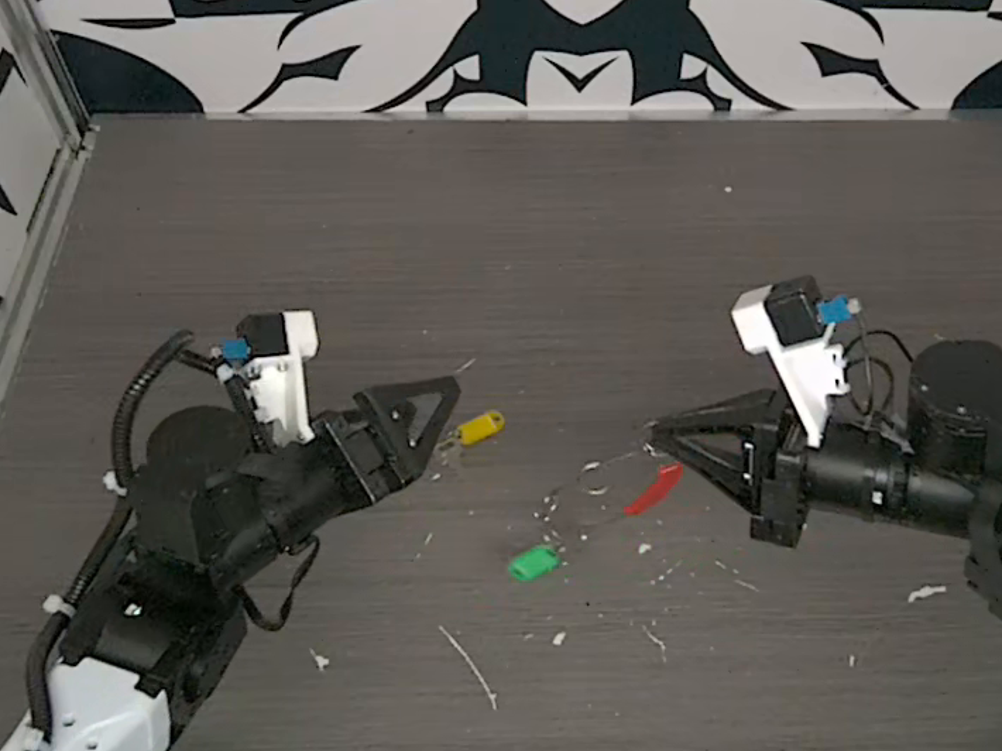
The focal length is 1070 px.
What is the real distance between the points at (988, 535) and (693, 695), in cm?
36.2
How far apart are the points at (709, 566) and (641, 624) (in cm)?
7.8
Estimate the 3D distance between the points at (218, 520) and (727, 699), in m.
0.449
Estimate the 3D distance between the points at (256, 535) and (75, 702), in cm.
13.7
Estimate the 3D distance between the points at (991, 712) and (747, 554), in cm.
21.3
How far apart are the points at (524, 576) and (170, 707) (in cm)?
31.2
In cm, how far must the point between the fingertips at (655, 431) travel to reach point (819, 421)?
10.5
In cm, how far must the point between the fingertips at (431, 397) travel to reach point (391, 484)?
10.7
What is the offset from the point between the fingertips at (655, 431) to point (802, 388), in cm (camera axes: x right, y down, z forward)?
7.8, -3.7, -6.4
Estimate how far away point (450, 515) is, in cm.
93.4
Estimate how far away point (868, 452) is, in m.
0.609
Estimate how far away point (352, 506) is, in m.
0.706
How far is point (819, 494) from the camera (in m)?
0.622
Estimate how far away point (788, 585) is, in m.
0.899
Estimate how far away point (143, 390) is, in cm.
56.6
